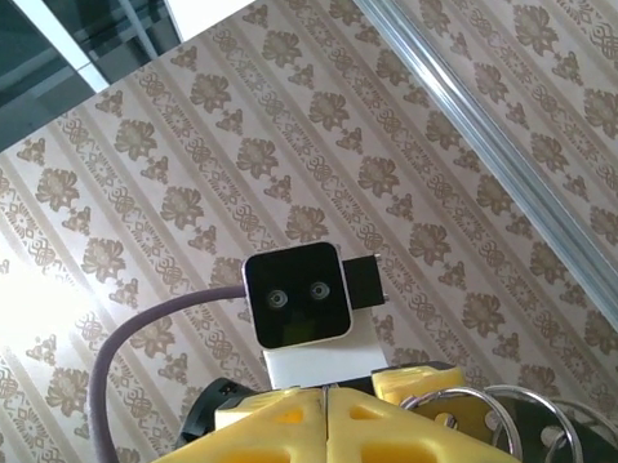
Find the depth of the spot at pixel 318,214. (in centimetres) Answer in JSON.
Answer: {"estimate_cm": 79.9}
Which of these two is further from the camera: the spot at pixel 195,342, the spot at pixel 7,62? Answer in JSON.
Answer: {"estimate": "spot at pixel 7,62"}
The spot at pixel 130,201 — depth? (in centimetres) Answer in JSON.
Answer: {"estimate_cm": 79.1}
whether the spot at pixel 441,206 is farther from the viewer than the spot at pixel 142,30
Answer in JSON.
Answer: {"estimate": false}
Depth of the spot at pixel 408,4 from the viewer? (in centimetres) Answer in JSON.
Answer: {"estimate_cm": 80.1}
Estimate how far the spot at pixel 408,4 lies from the spot at pixel 142,30 in the physical scene. (in centimetres) Answer in JSON.
Answer: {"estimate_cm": 226.2}
How far is the spot at pixel 130,201 to the spot at pixel 195,342? (in centimetres) Answer in JSON.
Answer: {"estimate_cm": 24.0}
